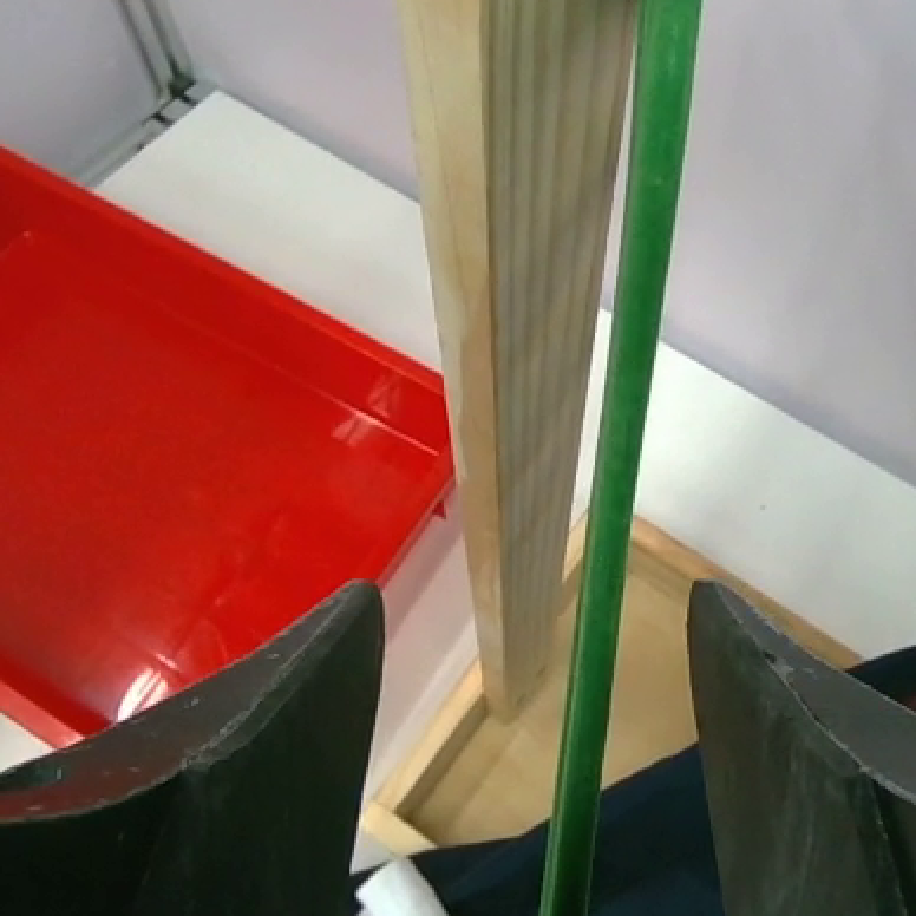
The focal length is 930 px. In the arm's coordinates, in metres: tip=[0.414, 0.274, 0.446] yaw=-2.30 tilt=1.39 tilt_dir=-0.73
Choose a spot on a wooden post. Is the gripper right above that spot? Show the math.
Wooden post: pixel (511, 253)
Going straight down, the gripper lands at: (505, 853)
Gap right in the picture ≈ -0.005 m
Gap up in the picture ≈ 0.066 m
Picture right, in the arm's axes = (cos(yaw), sin(yaw)) = (cos(-2.30), sin(-2.30)) = (-0.666, -0.746)
Picture up, in the arm's axes = (-sin(yaw), cos(yaw)) = (0.746, -0.666)
Move = gap right × picture right + gap up × picture up = -0.005 × (-0.666, -0.746) + 0.066 × (0.746, -0.666) = (0.053, -0.040) m
Target = tip + move = (0.414, 0.274) + (0.053, -0.040) = (0.467, 0.234) m
Length of the move = √(0.053² + (-0.040)²) = 0.066 m
Lined up (within 0.02 m)? 0.066 ≥ 0.02, so no
